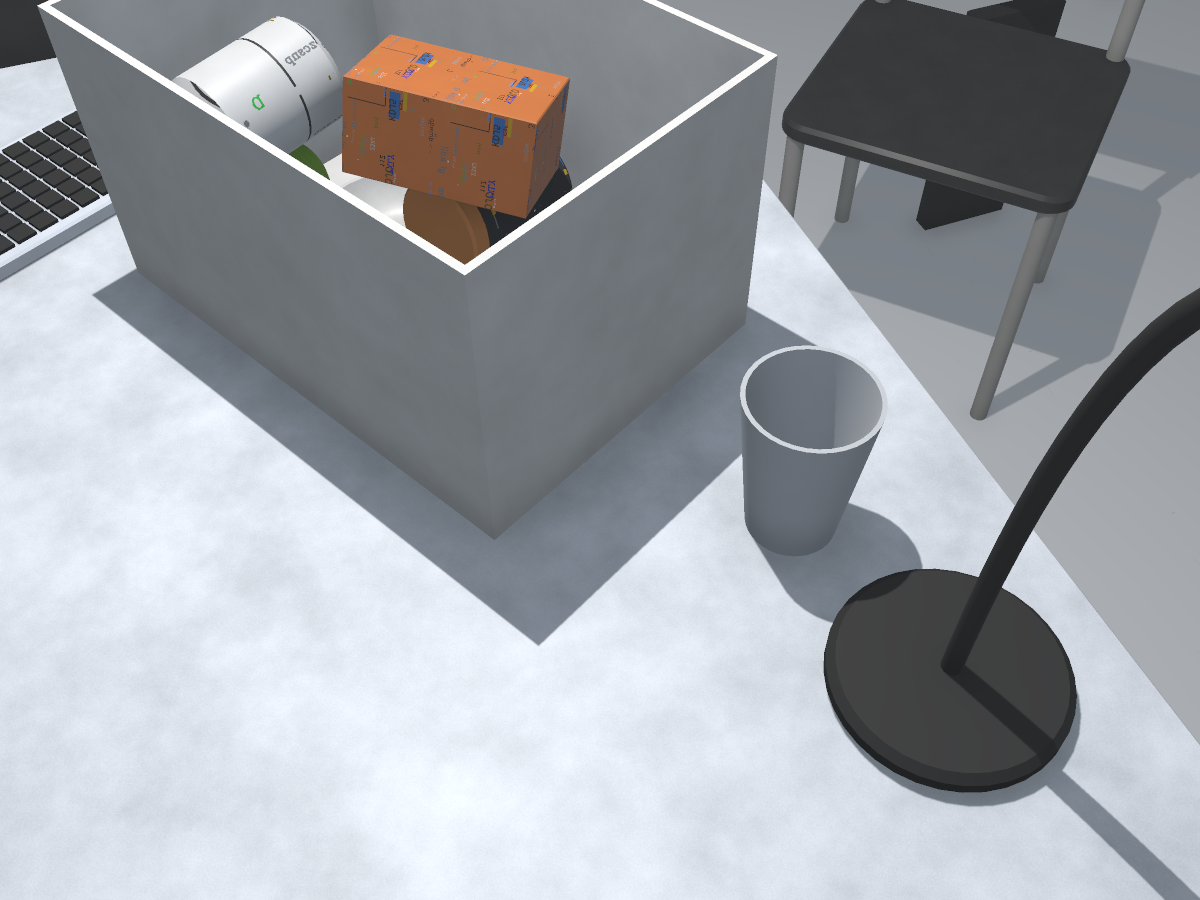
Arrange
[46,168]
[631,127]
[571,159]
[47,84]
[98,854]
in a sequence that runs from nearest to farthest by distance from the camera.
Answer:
[98,854], [631,127], [571,159], [46,168], [47,84]

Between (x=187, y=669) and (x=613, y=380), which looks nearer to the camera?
(x=187, y=669)

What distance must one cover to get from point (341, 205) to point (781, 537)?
0.32m

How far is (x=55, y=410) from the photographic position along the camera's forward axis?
2.773 ft

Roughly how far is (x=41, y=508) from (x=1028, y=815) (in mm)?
622

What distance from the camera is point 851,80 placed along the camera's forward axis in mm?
1888

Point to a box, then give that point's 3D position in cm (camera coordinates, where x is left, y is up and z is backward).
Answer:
[453, 124], at (9.1, 20.3, -76.9)

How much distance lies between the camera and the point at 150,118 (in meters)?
0.75

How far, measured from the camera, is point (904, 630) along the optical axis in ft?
2.33

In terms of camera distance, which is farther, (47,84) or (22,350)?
(47,84)

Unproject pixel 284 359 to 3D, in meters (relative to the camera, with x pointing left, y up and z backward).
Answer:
(0.214, 0.061, -0.837)

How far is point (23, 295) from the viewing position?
3.020 ft

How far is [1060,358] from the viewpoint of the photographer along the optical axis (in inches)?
84.46

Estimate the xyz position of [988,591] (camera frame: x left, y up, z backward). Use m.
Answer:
(-0.196, -0.072, -0.623)

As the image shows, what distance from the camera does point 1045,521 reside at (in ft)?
6.29

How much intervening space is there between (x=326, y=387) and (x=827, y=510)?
0.34m

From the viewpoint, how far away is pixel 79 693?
0.70m

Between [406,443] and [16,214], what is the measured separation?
41.9cm
